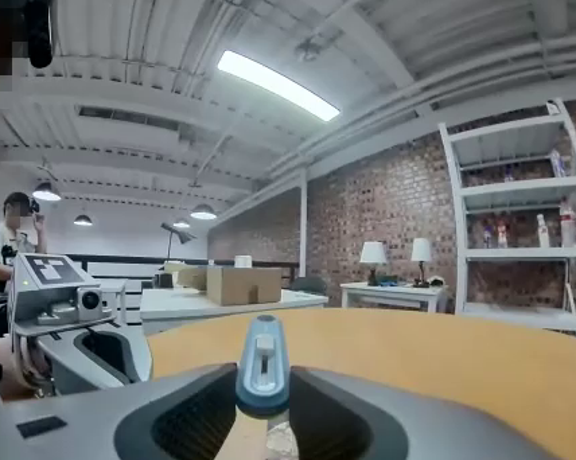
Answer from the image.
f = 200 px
How far from the camera would you say the surface at (108, 193) is? -> The range from the camera to the surface at (108, 193) is 3.97 m.
Report the depth value at the surface at (85, 171). -> The depth of the surface at (85, 171) is 3.16 m.
Measure the straight-line distance from the surface at (316, 149) to the surface at (108, 193). -> The surface at (108, 193) lies at a distance from the surface at (316, 149) of about 4.96 m.
Estimate the distance from the camera to the surface at (316, 149). -> From the viewpoint of this photo, the surface at (316, 149) is 2.77 m away.
If you measured straight from the surface at (85, 171) to the surface at (237, 73) with a ruler, what would you get? -> The real-world distance between the surface at (85, 171) and the surface at (237, 73) is approximately 4.37 m.
